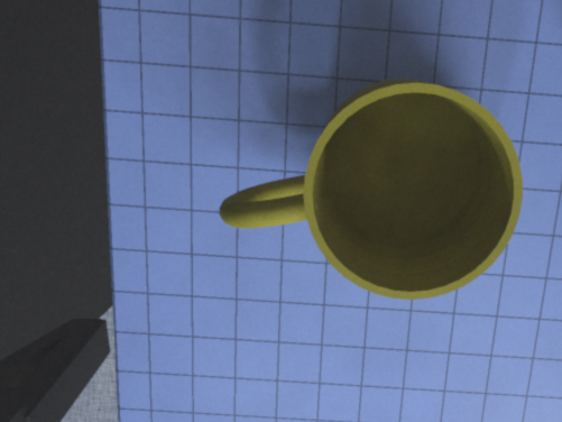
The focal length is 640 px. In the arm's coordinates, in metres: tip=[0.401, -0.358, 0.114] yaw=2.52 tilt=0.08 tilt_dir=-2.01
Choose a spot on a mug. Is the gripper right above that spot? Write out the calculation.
Mug: at (401, 191)
Spot straight below the gripper: (378, 176)
Error right in the image ≈ 0.011 m
Error up in the image ≈ -0.007 m
Image right, in the arm's axes = (cos(yaw), sin(yaw)) = (cos(2.52), sin(2.52)) = (-0.813, 0.582)
Image up, in the arm's axes = (-sin(yaw), cos(yaw)) = (-0.582, -0.813)
Move = error right × image right + error up × image up = 0.011 × (-0.813, 0.582) + (-0.007) × (-0.582, -0.813) = (-0.005, 0.012) m
Target = tip + move = (0.401, -0.358) + (-0.005, 0.012) = (0.396, -0.346) m
Distance to move = √((-0.005)² + 0.012²) = 0.013 m
Lined up (within 0.02 m)? 0.013 < 0.02, so yes
